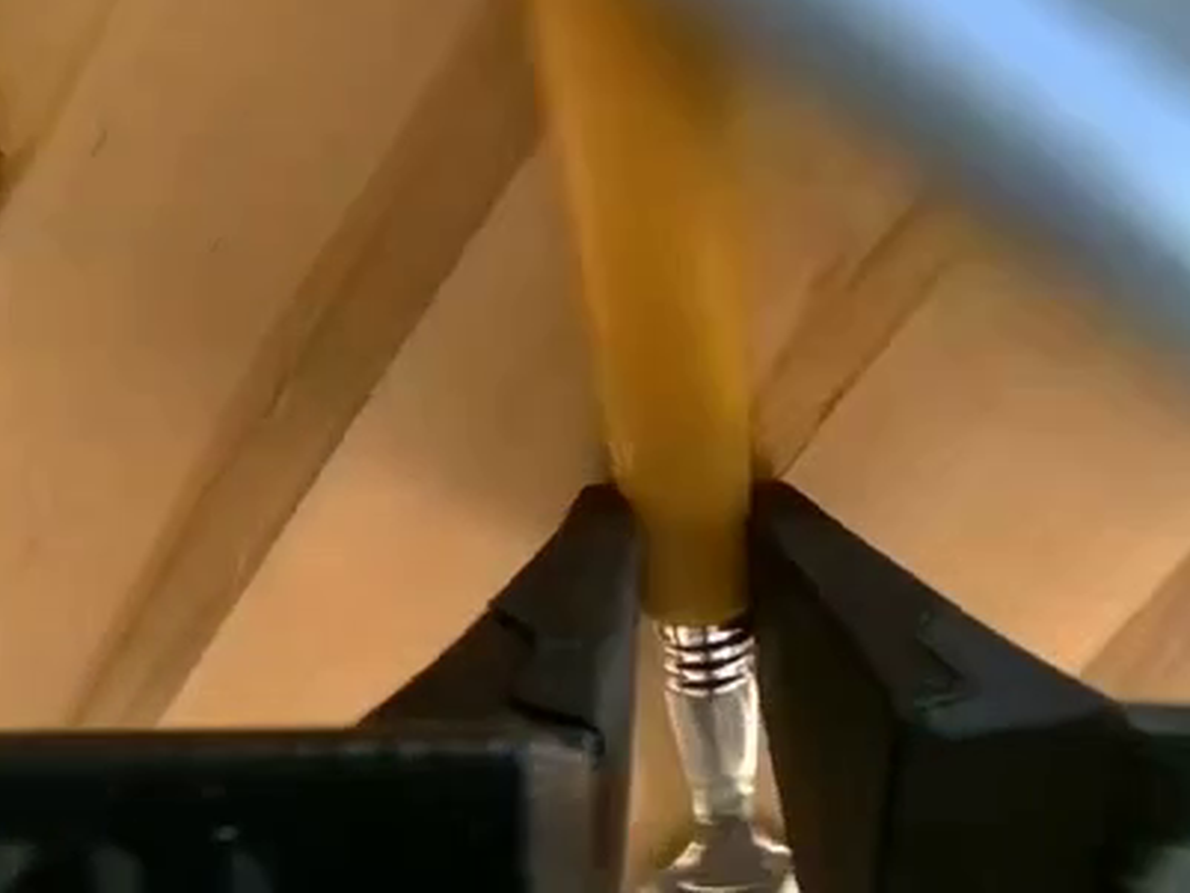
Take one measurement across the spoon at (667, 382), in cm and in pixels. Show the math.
Physical size ≈ 1.5 cm
Edge pixels: (598, 392), (748, 372)
Size in pixels = √((748 − 598)² + (392 − 372)²) = 151 px
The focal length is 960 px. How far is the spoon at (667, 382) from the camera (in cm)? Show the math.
Distance from the camera = focal length × physical size / size in pixels = 960 × 1.5 / 151 = 9.5 cm
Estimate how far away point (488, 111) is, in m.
0.100
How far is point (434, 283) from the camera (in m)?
0.105
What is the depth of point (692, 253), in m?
0.092
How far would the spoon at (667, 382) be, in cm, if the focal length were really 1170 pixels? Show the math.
Distance from the camera = focal length × physical size / size in pixels = 1170 × 1.5 / 151 = 11.6 cm
